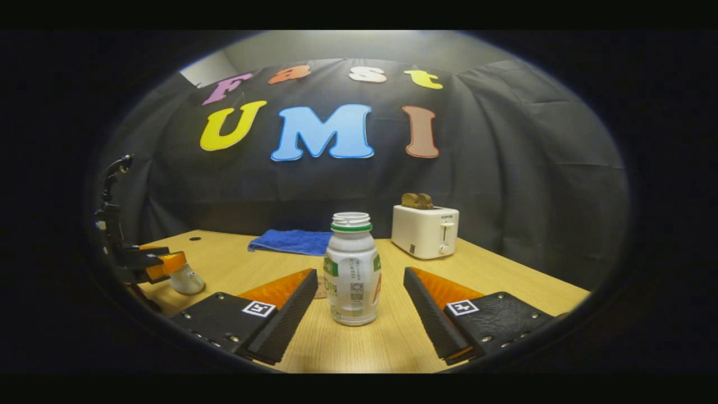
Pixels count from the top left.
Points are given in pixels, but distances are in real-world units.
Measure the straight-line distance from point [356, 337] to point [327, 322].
47 millimetres.
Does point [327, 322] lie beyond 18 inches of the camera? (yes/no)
No.
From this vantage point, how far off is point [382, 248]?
539 millimetres.
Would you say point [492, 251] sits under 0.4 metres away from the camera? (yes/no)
No.
